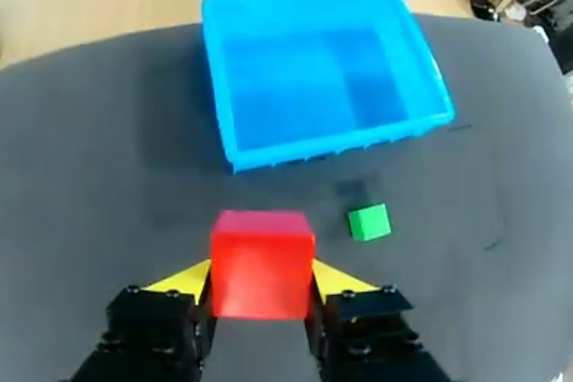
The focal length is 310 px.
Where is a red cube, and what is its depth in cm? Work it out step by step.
Location: (261, 261)
Endpoints: (210, 266), (313, 266)
Size in the image = 313 - 210 = 103 px
Physical size: about 3.3 cm
Distance from the camera = focal length * physical size / size in the image = 310 * 3.3 / 103 = 9.9 cm
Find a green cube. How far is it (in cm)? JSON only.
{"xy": [367, 219], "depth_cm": 27.2}
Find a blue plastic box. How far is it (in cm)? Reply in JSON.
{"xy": [323, 138], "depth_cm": 24.4}
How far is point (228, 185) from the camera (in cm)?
30.0
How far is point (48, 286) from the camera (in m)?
0.24
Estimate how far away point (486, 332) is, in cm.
26.7
